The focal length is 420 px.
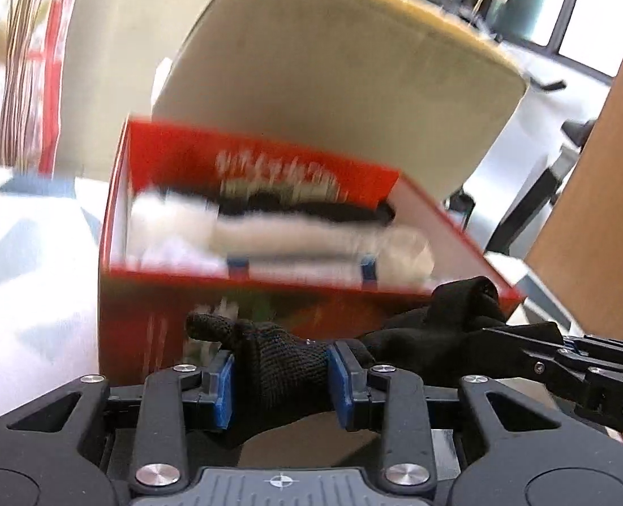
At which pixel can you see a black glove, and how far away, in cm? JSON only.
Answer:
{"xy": [285, 367], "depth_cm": 14.1}

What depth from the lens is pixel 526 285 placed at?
68.4cm

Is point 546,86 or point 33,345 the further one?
point 546,86

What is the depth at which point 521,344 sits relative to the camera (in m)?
0.179

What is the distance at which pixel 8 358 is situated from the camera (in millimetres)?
246

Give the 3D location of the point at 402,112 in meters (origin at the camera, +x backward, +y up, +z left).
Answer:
(-0.475, 0.165, -0.109)

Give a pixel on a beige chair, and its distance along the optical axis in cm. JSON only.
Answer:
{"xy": [347, 67], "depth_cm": 42.0}

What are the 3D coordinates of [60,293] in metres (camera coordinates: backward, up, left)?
(-0.320, -0.036, 0.217)

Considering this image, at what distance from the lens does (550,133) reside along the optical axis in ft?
4.304

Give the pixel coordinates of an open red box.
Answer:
(291, 265)

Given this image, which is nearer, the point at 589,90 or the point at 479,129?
the point at 479,129

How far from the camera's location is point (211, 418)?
94mm

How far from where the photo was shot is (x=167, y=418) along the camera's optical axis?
0.250 feet

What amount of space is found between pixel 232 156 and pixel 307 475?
14.92 inches

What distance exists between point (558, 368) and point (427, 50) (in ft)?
1.199

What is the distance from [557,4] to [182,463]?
81.60 inches

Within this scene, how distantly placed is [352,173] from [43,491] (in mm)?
444

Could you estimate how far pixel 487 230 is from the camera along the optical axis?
4.147ft

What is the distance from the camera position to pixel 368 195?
48.6 cm

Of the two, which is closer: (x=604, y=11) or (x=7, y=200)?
(x=7, y=200)
